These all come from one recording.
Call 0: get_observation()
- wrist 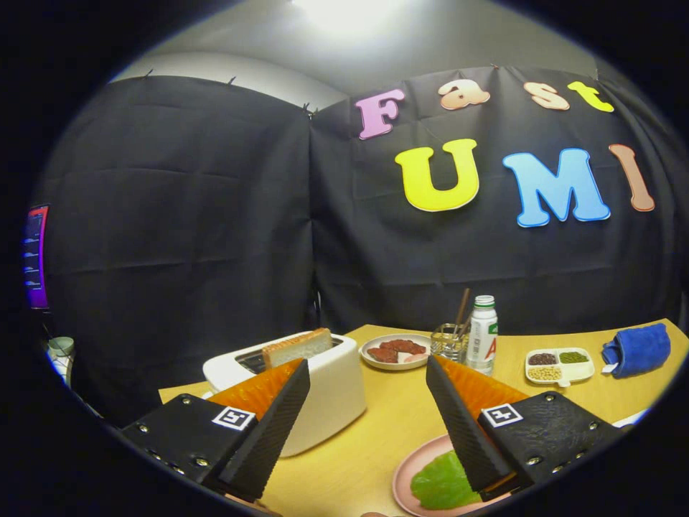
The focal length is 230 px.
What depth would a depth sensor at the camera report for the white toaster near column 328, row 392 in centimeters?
11.2 centimetres.
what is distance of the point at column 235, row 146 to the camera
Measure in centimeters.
36.3 centimetres.
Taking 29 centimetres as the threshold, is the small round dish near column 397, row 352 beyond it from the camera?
No.
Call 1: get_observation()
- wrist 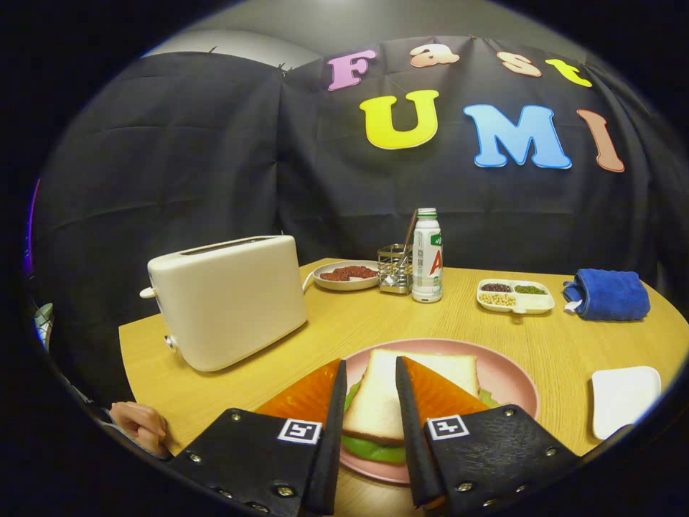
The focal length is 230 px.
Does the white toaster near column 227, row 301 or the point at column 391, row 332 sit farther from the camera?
The point at column 391, row 332.
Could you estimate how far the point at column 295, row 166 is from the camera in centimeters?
40.9 centimetres.
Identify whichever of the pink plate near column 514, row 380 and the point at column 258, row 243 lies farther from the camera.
The point at column 258, row 243.
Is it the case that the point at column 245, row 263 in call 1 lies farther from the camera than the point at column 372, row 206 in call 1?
No.
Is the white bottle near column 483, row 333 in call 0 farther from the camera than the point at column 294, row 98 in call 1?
No.
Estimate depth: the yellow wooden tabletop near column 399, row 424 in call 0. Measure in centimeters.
11.9 centimetres.
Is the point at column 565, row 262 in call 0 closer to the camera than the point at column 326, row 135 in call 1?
Yes.
